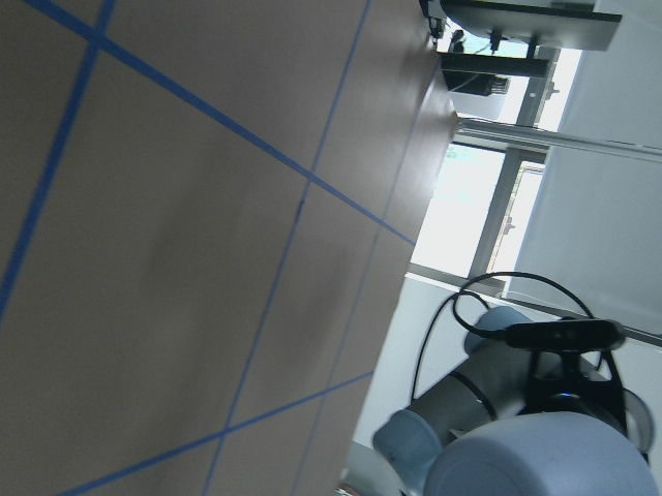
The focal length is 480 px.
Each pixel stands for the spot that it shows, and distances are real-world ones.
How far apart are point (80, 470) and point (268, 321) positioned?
331 mm

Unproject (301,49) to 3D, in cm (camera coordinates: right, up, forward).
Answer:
(-4.0, 27.3, 65.1)

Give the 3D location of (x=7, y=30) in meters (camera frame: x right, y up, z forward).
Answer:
(-0.209, 0.142, 0.308)

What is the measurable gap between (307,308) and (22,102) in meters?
0.599

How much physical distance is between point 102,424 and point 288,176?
15.77 inches

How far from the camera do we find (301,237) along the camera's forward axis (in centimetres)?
78.3

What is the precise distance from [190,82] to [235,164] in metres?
0.130

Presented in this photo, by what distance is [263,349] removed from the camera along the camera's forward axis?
763 mm

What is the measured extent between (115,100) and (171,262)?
19.2cm

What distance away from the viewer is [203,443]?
26.79 inches

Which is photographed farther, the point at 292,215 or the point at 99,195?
the point at 292,215

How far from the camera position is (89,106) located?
38.1 cm

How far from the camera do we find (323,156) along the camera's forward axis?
784 millimetres

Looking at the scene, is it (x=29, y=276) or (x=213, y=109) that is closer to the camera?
(x=29, y=276)

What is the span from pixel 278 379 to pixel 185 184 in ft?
1.446

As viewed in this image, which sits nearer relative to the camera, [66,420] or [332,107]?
[66,420]

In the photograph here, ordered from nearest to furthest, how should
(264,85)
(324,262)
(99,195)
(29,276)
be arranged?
(29,276) < (99,195) < (264,85) < (324,262)

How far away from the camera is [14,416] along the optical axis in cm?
40.2

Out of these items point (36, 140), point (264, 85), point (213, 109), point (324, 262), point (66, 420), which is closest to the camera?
point (36, 140)

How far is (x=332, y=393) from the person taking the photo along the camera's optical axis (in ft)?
3.573

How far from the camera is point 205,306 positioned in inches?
23.75

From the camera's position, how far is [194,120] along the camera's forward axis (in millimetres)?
500

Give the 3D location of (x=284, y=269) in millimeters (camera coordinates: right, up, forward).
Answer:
(-73, -30, 761)
